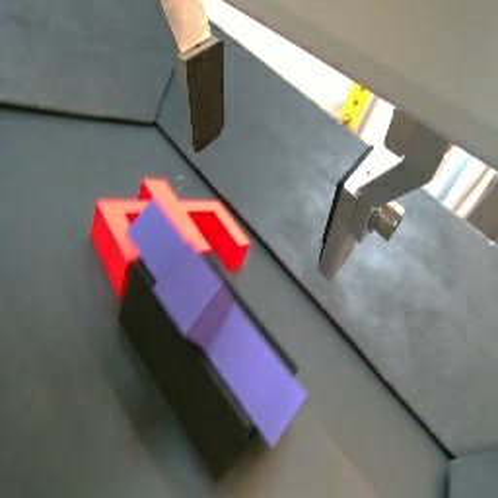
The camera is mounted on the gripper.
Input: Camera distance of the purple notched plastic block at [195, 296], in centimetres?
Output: It's roughly 17.3 cm from the lens.
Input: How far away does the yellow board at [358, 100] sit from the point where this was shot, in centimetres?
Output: Close to 51.0 cm.
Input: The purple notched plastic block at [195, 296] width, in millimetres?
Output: I'd put it at 38 mm.
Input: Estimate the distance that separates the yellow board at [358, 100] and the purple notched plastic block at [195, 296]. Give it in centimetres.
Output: Somewhere around 45.4 cm.
